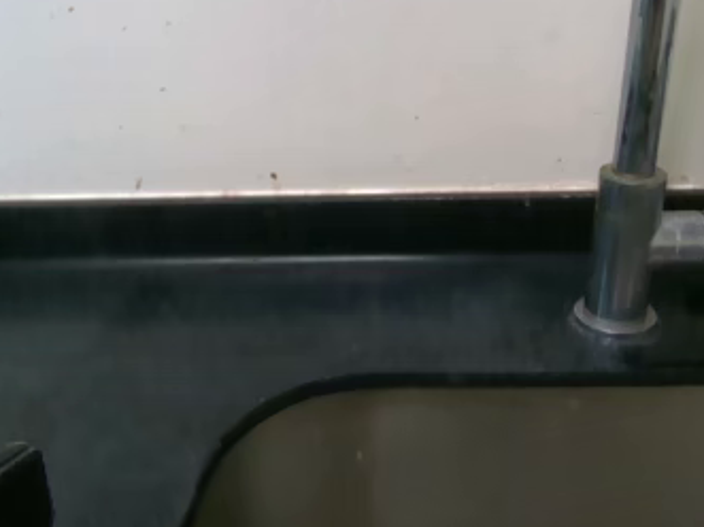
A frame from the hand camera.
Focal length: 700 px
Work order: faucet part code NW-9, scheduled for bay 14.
Find the distance between the point at [688, 149] and the camera. Answer in m. Round it. Reply in plain English. Answer: That's 0.49m.
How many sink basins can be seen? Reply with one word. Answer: One
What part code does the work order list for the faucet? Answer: Part code NW-9
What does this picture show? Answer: It shows a dark countertop with a sink basin, a shiny metal faucet standing behind it, and a pale wall with small specks.
What's the range from the camera to the sink at pixel [602, 502], in m? Round it. Reply in plain English. Answer: The depth is 0.38m.
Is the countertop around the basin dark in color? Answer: Yes, the countertop is dark.
The tall faucet at pixel [632, 143] is how far from the camera, in m? Round it. Reply in plain English. Answer: 0.38m.
